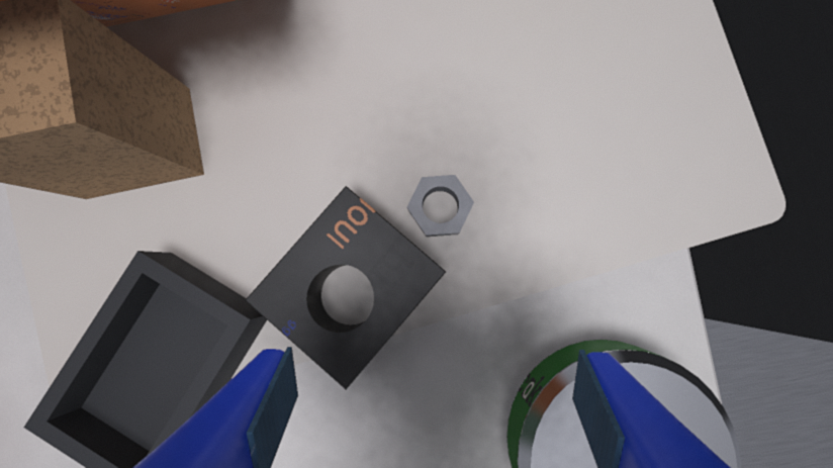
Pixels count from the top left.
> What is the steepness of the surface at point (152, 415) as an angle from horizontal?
0 degrees
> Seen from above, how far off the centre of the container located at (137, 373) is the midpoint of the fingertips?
0.12 m
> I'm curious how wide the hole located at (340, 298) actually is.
0.03 m
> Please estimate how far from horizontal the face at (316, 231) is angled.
0 degrees
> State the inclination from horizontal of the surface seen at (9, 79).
0 degrees
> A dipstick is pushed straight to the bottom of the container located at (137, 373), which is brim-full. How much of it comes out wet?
0.02 m
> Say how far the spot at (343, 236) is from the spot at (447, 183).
0.05 m
